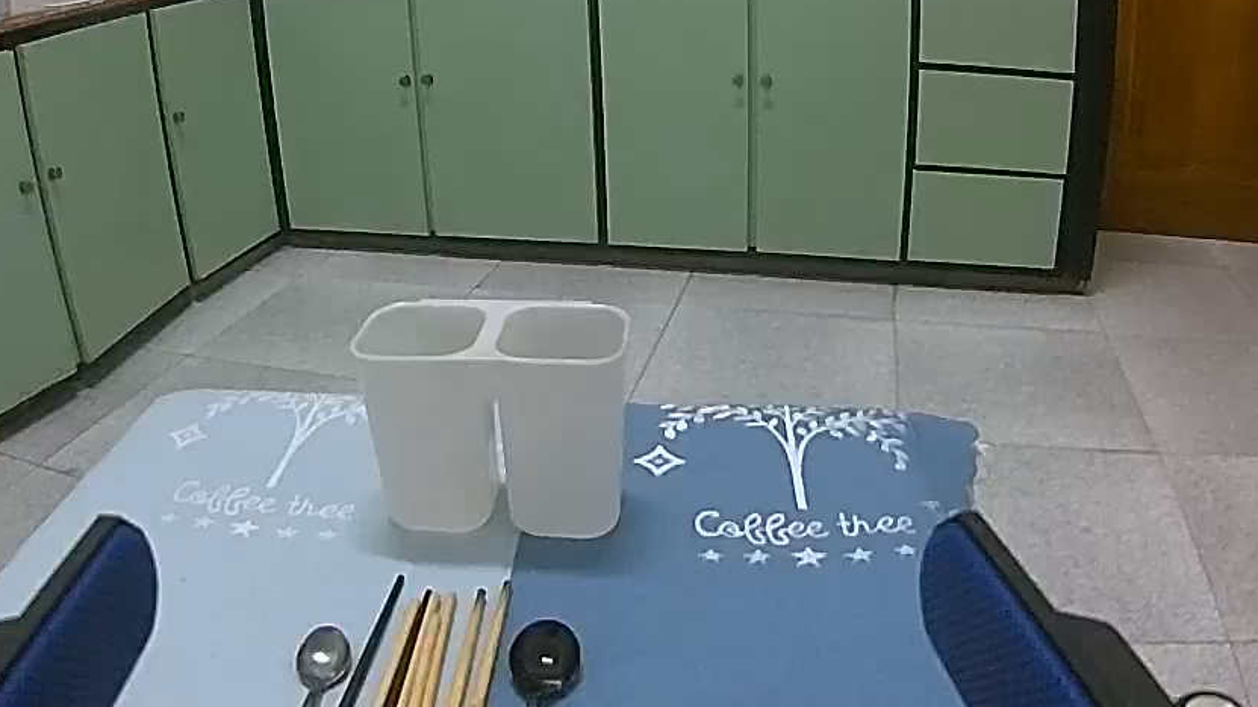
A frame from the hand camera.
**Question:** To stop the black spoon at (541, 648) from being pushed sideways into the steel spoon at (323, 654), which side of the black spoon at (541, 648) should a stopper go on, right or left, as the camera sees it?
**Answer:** Left.

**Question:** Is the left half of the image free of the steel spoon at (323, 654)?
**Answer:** No.

